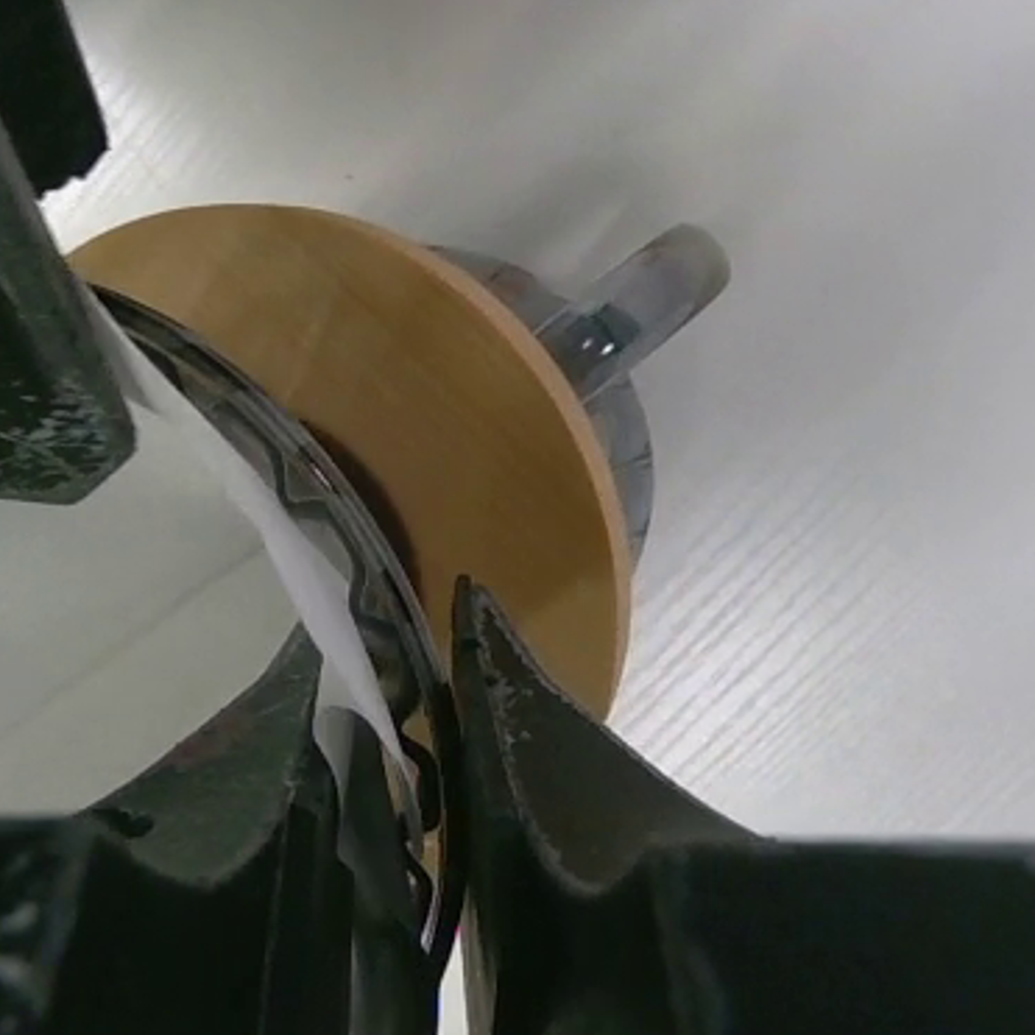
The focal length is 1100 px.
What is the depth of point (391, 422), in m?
0.161
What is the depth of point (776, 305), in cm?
26.6
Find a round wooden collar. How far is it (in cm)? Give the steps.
Location: (352, 325)
Edges: (212, 207), (626, 637)
Apparent size = √((626 − 212)² + (637 − 207)²) = 597 px
Physical size ≈ 8.8 cm
Depth = focal length × physical size ÷ apparent size = 1100 × 8.8 ÷ 597 = 16.2 cm
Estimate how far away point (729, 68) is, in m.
0.260
